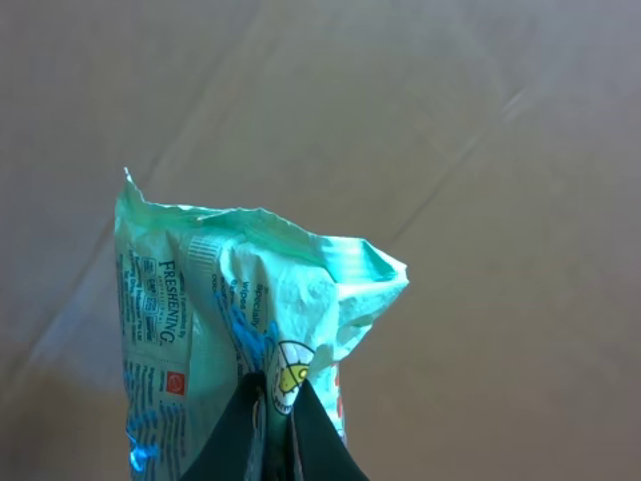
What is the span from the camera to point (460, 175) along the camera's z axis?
10.53 inches

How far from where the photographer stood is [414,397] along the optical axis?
1.065 feet

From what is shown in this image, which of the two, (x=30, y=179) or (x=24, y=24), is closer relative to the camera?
(x=24, y=24)

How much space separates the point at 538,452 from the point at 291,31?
1.269 ft

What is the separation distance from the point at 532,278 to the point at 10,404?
34.8 centimetres

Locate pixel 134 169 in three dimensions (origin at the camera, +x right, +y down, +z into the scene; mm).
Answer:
(-98, -37, 219)

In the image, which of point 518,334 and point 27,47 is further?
point 518,334

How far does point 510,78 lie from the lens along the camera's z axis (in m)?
0.254

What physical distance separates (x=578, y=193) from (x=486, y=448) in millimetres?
215

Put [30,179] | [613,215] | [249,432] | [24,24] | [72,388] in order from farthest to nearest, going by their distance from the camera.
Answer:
1. [613,215]
2. [72,388]
3. [30,179]
4. [24,24]
5. [249,432]

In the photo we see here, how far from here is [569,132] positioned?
276mm

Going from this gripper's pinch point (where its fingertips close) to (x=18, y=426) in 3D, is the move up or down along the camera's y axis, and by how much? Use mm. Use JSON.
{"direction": "down", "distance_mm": 82}

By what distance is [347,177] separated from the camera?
0.250 meters

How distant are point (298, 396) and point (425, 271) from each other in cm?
21.9

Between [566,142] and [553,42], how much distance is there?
60mm

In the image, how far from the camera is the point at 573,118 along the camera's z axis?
273mm

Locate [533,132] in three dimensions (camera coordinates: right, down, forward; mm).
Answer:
(127, -64, 270)

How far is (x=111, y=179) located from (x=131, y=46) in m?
0.067

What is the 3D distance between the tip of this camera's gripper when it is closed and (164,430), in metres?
0.035

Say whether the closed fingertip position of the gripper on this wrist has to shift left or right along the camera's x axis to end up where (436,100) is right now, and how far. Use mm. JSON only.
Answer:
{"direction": "right", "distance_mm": 72}

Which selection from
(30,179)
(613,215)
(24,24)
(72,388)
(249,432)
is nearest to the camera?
(249,432)

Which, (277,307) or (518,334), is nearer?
(277,307)

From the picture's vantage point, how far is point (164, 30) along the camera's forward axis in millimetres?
201

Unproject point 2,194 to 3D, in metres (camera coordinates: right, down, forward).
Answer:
(-0.163, -0.024, 0.207)

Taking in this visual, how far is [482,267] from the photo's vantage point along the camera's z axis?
0.972 ft

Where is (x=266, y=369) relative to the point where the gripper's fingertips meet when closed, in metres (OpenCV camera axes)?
(-0.002, -0.008, -0.008)

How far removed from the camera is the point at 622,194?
0.303 m
